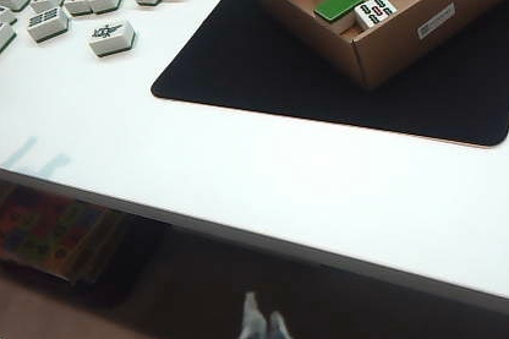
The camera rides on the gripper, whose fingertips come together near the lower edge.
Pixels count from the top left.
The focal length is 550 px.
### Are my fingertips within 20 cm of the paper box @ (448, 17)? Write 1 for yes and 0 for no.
0

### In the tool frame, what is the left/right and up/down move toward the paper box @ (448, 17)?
right 11.8 cm, down 10.6 cm

